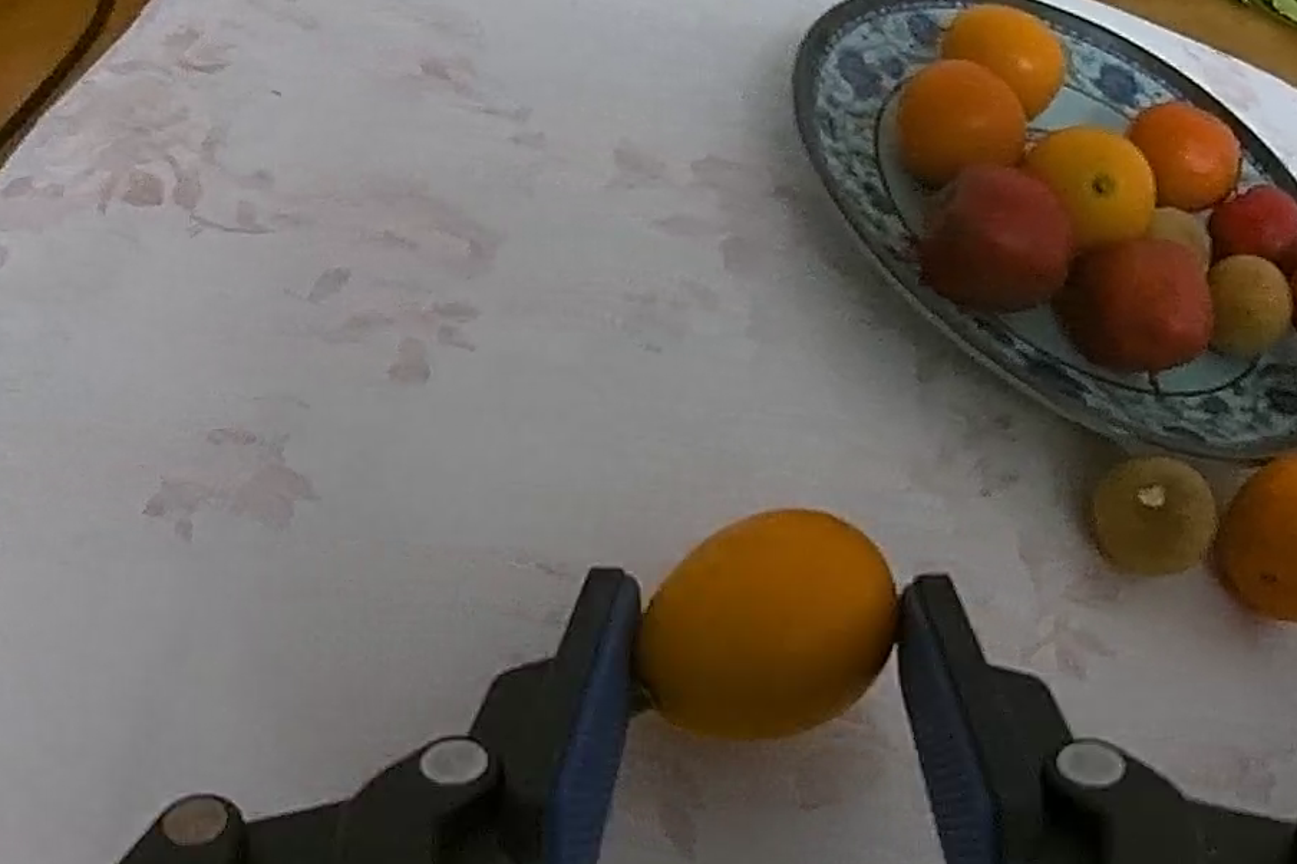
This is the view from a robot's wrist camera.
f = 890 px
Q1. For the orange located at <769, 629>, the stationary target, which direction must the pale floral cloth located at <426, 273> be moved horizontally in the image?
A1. right

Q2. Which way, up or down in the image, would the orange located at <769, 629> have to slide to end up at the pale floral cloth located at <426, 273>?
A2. up

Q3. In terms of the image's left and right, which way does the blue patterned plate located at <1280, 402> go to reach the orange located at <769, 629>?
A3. left

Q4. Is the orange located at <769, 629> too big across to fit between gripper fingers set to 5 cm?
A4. No.

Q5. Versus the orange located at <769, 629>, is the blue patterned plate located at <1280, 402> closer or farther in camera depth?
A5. farther

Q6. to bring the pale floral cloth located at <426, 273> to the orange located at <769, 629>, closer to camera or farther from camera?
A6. closer

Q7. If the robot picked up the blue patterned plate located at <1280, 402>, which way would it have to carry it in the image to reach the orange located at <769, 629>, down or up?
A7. down

